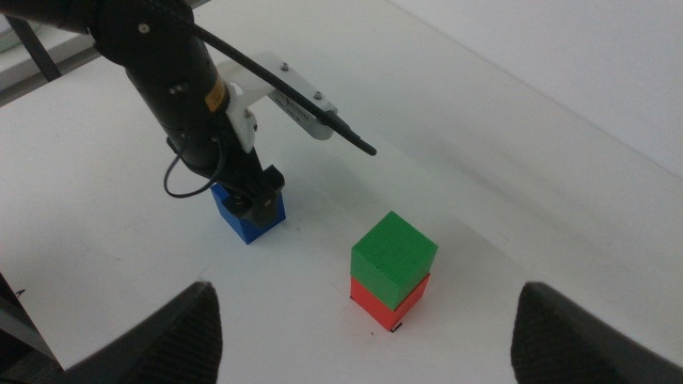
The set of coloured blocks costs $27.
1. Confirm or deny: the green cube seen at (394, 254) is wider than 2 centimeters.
Yep
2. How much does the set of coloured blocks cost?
$27
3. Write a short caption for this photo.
A black robot arm reaches for a block on a white tabletop near a small stack.
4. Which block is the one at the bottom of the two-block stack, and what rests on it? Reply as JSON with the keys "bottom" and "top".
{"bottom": "red block", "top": "green block"}
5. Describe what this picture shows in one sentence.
A black robotic arm with its gripper at a blue block is on the left of a white surface, with a green block stacked on a red one nearby and dark gripper fingers at the bottom edge.
